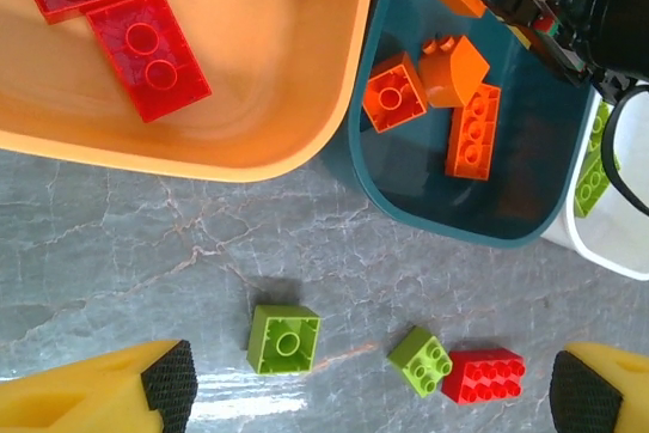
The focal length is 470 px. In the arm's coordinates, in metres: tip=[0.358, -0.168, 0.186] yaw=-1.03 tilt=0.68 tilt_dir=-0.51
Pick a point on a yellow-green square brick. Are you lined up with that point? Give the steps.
Yellow-green square brick: at (286, 337)
Going straight down, the gripper lands at: (180, 223)
Gap right in the image ≈ 0.048 m
Gap up in the image ≈ -0.068 m
Image right, in the arm's axes = (cos(yaw), sin(yaw)) = (cos(-1.03), sin(-1.03)) = (0.515, -0.857)
Image up, in the arm's axes = (-sin(yaw), cos(yaw)) = (0.857, 0.515)
Move = gap right × image right + gap up × image up = 0.048 × (0.515, -0.857) + (-0.068) × (0.857, 0.515) = (-0.034, -0.076) m
Goal = tip + move = (0.358, -0.168) + (-0.034, -0.076) = (0.324, -0.244) m
Length of the move = √((-0.034)² + (-0.076)²) = 0.083 m
Lined up (within 0.02 m)? 0.083 ≥ 0.02, so no
